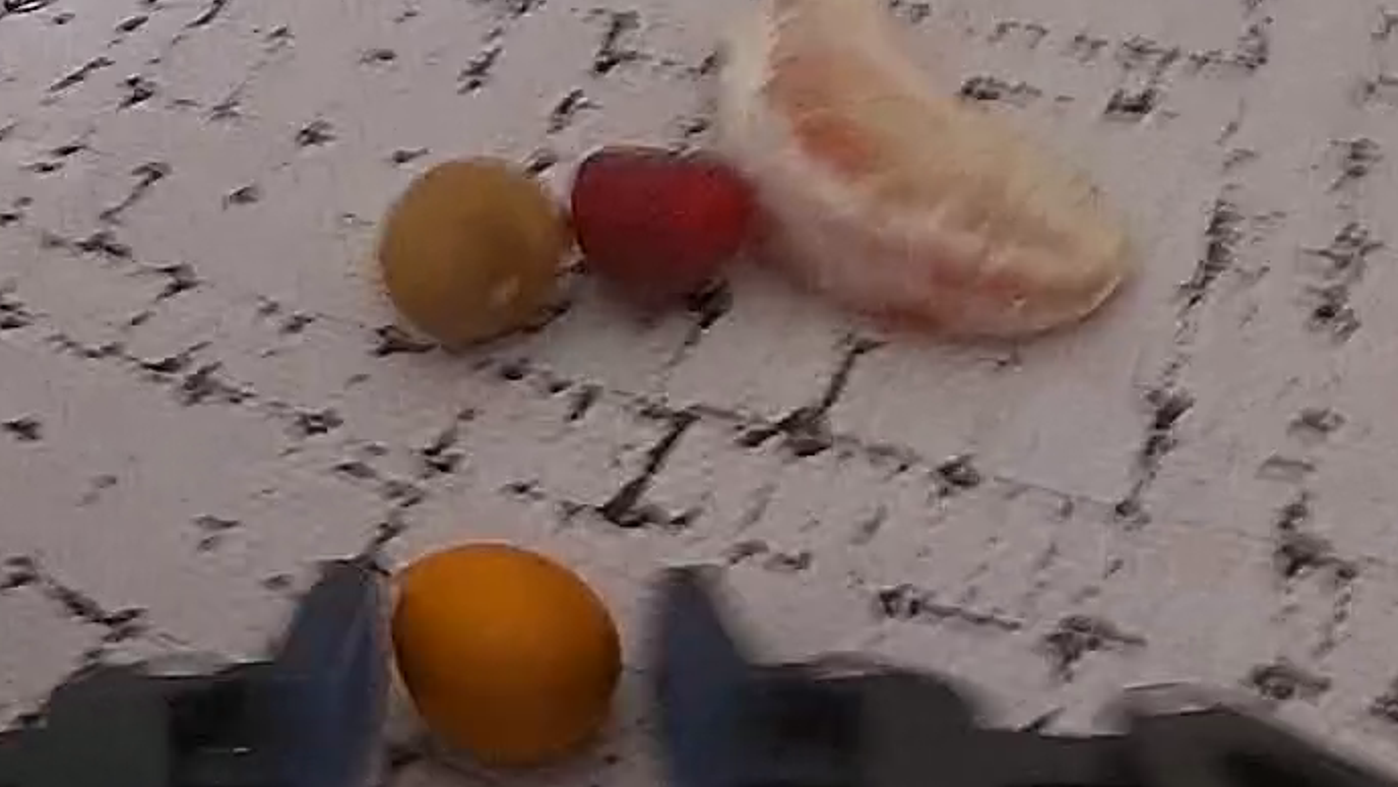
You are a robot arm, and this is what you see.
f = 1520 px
Compared with the small orange fruit at pixel (x=500, y=641), is the red fruit at pixel (x=659, y=220) down or up in the picture?
Up
Does the red fruit at pixel (x=659, y=220) measure more than 6 centimetres in width?
No
is the small orange fruit at pixel (x=500, y=641) down or up from the small greenish-brown fruit at pixel (x=478, y=238) in the frame
Down
Is the small greenish-brown fruit at pixel (x=478, y=238) thinner than 1 centimetre across?
No
hey, quick one: if someone slid the small orange fruit at pixel (x=500, y=641) over to the small greenish-brown fruit at pixel (x=478, y=238), would it be getting closer to the camera or farther from it?
Farther
Which way does the small orange fruit at pixel (x=500, y=641) need to move relative to the camera to reach the red fruit at pixel (x=659, y=220), farther or closer?
Farther
